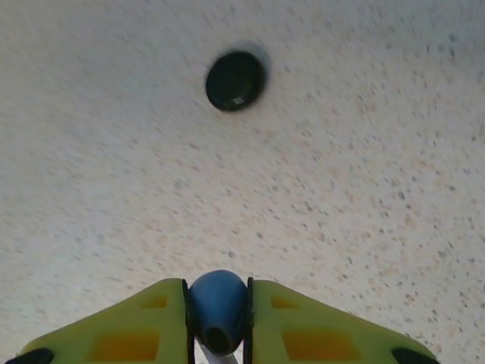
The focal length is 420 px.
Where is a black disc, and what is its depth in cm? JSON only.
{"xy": [235, 83], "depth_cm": 31.8}
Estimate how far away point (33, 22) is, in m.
0.49
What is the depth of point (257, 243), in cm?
30.0
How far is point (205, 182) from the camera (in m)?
0.33
